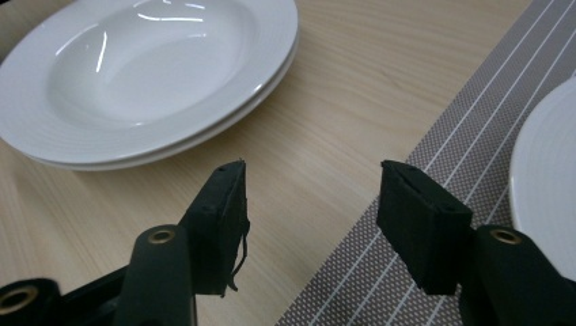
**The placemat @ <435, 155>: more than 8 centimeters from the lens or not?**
yes

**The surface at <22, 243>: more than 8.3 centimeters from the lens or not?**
yes

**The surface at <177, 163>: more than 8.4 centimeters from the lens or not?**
yes

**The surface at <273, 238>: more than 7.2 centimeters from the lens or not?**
yes

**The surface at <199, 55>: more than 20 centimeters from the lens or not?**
yes

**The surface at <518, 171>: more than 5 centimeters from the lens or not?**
yes

